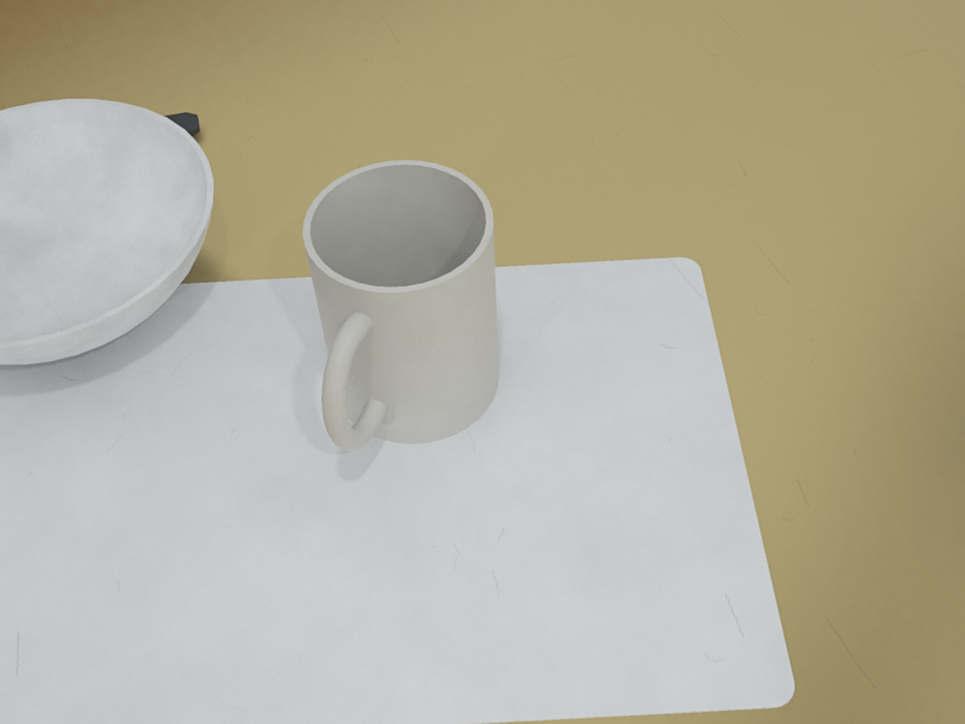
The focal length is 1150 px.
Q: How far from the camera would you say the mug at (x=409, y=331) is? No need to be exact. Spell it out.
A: Forty-seven centimetres.
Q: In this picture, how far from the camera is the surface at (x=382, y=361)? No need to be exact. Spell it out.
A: Forty-nine centimetres.
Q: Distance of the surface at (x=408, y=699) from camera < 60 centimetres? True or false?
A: True.
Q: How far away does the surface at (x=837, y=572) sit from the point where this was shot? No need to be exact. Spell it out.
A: Forty-nine centimetres.
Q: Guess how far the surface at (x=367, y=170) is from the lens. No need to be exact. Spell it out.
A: Fifty centimetres.
